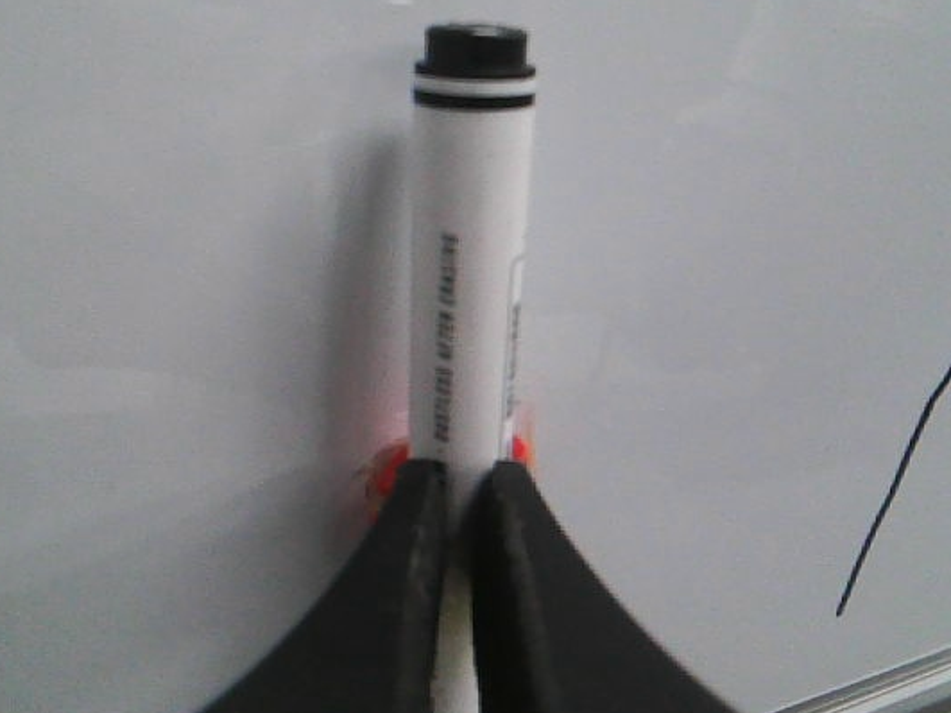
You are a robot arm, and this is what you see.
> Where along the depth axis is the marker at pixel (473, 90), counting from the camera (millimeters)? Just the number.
99
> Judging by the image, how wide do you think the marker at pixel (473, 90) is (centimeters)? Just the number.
1.3
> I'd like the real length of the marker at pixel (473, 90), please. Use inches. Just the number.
2.3
